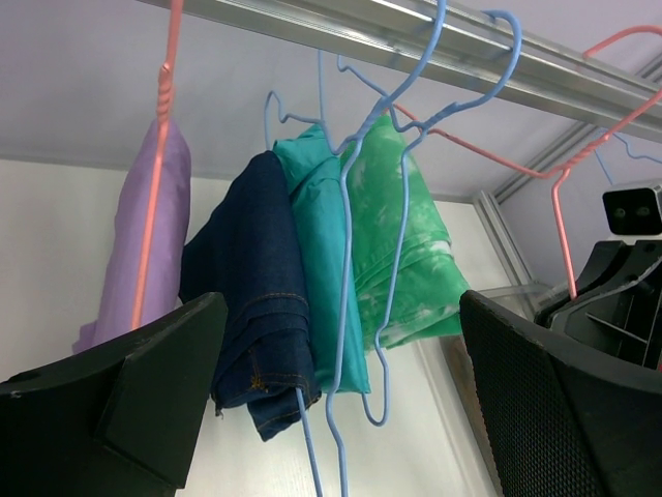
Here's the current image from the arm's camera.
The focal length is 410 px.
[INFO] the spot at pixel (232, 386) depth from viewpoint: 37 cm.
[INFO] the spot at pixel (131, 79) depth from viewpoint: 54 cm.
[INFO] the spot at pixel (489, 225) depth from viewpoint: 98 cm.
